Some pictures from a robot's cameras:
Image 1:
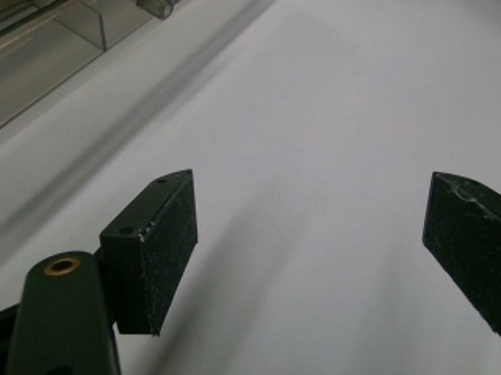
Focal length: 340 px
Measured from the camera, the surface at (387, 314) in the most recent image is 0.138 meters away.
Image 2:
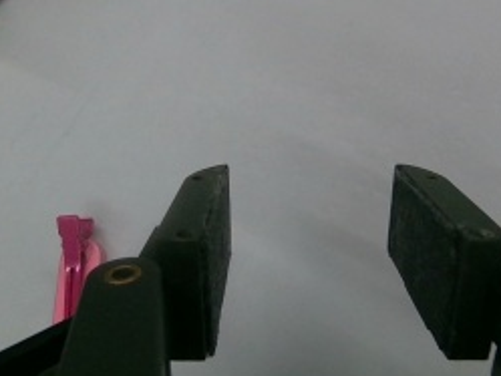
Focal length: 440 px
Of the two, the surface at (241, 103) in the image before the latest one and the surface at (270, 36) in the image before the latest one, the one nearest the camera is the surface at (241, 103) in the image before the latest one.
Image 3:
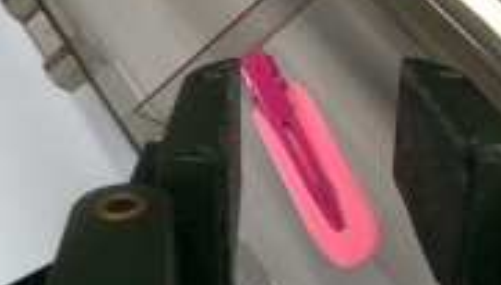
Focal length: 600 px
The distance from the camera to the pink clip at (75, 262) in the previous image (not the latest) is 0.147 meters.
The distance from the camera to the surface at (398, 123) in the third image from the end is 0.193 meters.
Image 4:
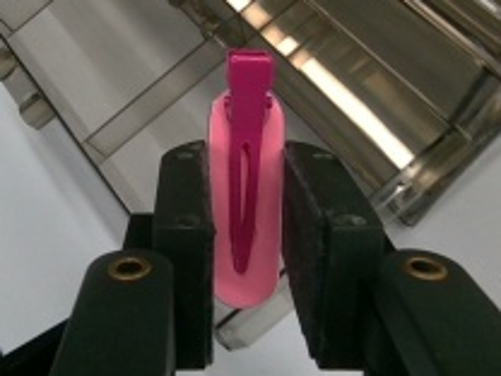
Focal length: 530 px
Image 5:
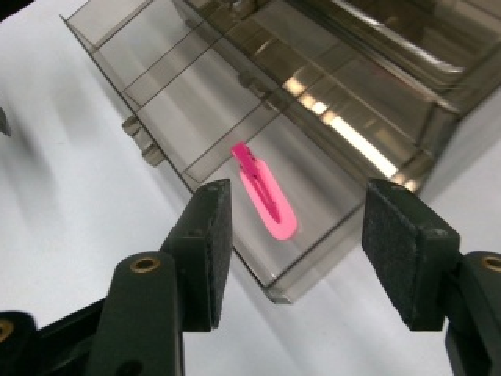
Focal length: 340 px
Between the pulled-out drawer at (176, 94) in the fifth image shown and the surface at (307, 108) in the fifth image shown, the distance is 0.102 meters.
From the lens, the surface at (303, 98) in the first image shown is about 0.187 meters away.
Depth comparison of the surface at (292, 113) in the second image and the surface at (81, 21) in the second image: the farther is the surface at (81, 21) in the second image.
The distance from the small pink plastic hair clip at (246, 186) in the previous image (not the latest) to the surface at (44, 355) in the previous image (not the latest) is 0.049 meters.
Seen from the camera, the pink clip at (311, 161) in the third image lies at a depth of 0.134 meters.
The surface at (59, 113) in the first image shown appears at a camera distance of 0.155 meters.
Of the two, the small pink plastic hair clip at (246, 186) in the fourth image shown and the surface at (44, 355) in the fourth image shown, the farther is the small pink plastic hair clip at (246, 186) in the fourth image shown.
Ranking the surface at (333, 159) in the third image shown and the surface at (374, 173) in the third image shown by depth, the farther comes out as the surface at (374, 173) in the third image shown.
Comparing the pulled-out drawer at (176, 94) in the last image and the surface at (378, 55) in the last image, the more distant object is the pulled-out drawer at (176, 94) in the last image.
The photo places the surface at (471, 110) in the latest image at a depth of 0.088 meters.
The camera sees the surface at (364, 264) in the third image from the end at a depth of 0.164 meters.
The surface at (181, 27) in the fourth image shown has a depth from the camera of 0.229 meters.
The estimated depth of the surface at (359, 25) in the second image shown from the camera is 0.165 meters.
